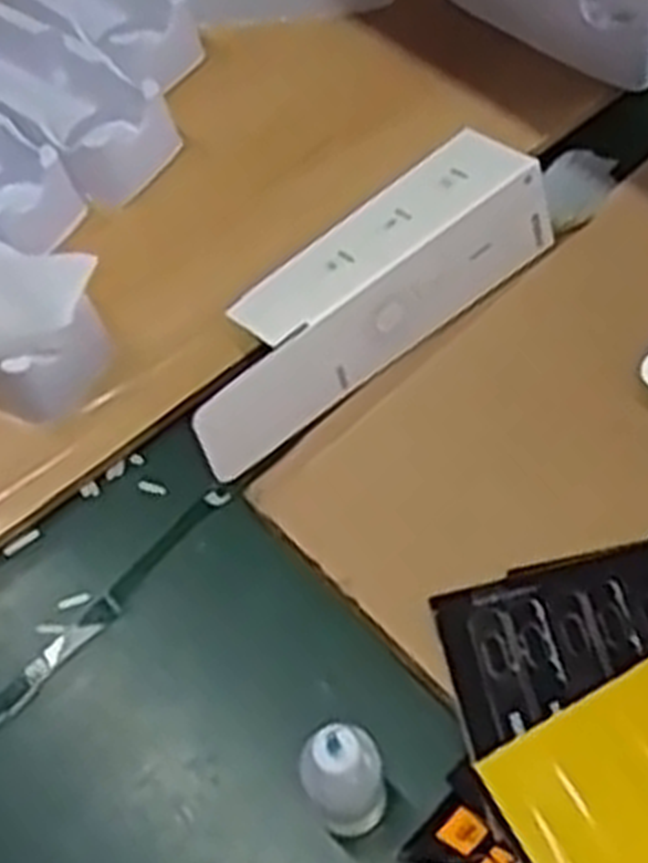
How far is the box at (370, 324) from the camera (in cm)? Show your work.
Opposite edges: (193, 420), (538, 165)
Real size: about 23.9 cm
Size in pixels = sqrt((538 - 193)^2 + (420 - 165)^2) = 429 px
Focal length: about 1290 px
Distance from the camera = focal length * real size / size in pixels = 1290 * 23.9 / 429 = 71.9 cm
